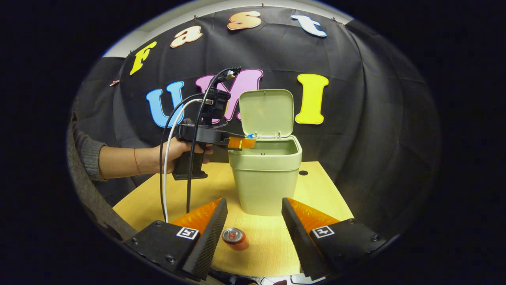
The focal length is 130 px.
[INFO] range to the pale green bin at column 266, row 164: 30 centimeters
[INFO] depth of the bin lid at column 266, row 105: 42 centimeters
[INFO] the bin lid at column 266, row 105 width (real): 19 centimeters
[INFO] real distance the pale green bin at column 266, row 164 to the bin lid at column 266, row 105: 24 centimeters
